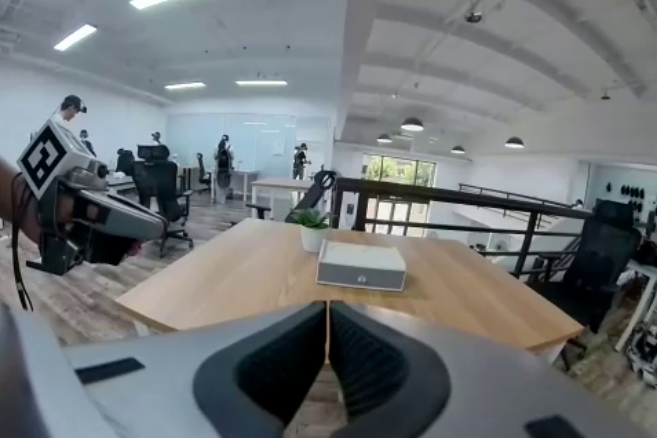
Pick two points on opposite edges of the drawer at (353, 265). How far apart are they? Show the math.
Actual size ≈ 24.2 cm
Edges: (319, 261), (405, 272)
Size in pixels = sqrt((405 - 319)^2 + (272 - 261)^2) = 87 px
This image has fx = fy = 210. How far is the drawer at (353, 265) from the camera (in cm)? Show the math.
Distance = focal length * actual size / size in pixels = 210 * 24.2 / 87 = 58.4 cm
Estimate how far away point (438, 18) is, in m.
2.47
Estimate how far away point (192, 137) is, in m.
5.02
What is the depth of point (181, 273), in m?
0.50
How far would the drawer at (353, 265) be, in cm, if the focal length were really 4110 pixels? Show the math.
Distance = focal length * actual size / size in pixels = 4110 * 24.2 / 87 = 1143.2 cm
